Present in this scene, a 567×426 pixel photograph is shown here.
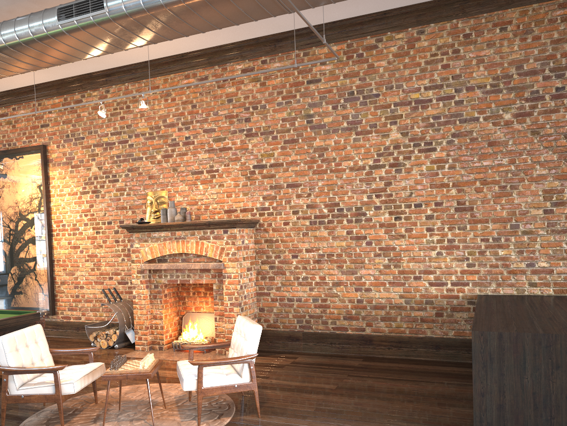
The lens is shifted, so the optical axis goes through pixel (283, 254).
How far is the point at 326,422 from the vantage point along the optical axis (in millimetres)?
4315

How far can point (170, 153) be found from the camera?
765 cm

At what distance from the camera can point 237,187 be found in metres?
7.23

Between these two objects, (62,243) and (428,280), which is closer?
(428,280)

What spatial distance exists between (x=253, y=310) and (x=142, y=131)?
339 cm

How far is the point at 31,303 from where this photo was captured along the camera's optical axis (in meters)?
8.91

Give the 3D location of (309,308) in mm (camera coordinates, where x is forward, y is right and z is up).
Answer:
(6884, 369, -743)

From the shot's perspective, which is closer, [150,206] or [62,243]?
[150,206]

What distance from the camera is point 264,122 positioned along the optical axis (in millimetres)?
7009

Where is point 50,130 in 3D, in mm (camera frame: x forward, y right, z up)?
(8586, -4071, 2181)

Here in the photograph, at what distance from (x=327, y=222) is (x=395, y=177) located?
107cm

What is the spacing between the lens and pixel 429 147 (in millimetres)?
6161

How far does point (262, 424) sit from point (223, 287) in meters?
2.73

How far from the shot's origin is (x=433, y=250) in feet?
20.3

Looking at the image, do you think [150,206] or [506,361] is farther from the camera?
[150,206]

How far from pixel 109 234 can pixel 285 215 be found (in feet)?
10.5

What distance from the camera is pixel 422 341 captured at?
630 centimetres

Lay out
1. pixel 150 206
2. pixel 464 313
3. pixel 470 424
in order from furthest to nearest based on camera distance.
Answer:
pixel 150 206, pixel 464 313, pixel 470 424

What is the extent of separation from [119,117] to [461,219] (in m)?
5.54

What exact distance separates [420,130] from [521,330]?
3.20 m

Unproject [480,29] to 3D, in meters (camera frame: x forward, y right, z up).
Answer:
(5.87, 2.35, 2.69)

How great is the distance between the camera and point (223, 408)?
4.73 m

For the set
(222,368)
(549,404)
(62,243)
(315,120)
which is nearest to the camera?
(549,404)
